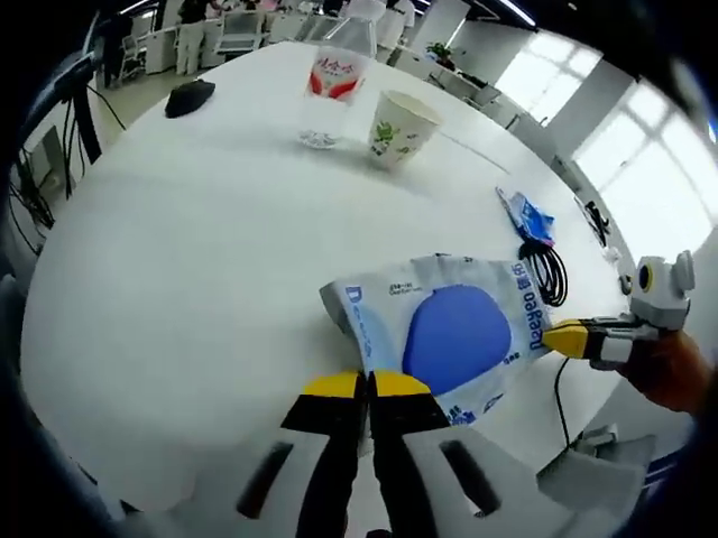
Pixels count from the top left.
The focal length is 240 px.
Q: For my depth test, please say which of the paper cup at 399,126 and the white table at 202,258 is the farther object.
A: The paper cup.
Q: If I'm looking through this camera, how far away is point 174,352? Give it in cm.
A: Roughly 10 cm.
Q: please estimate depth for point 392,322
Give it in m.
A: Estimated at 0.14 m.
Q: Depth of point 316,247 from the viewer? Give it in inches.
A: 7 in from the camera.
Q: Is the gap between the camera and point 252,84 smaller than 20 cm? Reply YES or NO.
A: NO
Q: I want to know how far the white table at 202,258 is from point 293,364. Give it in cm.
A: About 10 cm.
